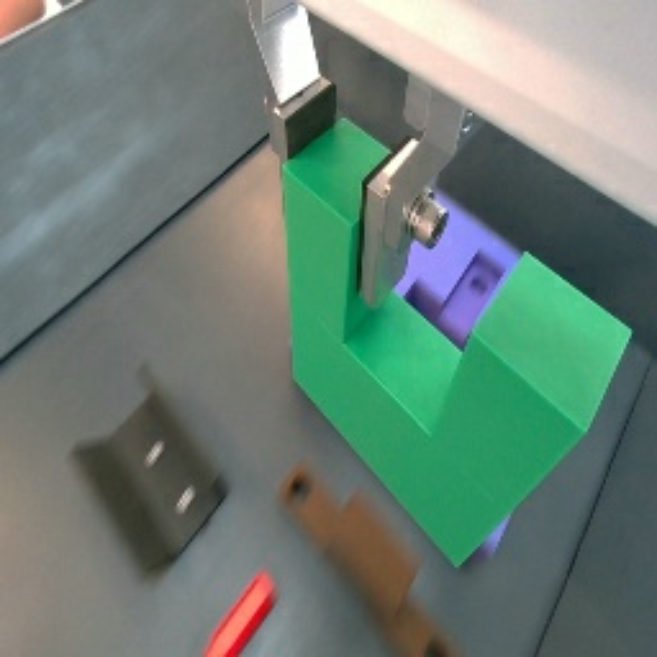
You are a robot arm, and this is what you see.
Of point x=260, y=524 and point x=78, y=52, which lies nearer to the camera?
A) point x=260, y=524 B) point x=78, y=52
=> A
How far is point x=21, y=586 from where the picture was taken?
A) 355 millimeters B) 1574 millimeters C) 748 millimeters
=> A
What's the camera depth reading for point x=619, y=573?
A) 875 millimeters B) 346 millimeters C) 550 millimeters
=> B
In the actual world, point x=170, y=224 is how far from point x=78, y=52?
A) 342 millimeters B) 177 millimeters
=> B
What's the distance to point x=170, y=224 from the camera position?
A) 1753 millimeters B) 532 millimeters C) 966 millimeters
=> B
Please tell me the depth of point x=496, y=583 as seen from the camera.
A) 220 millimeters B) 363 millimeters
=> B
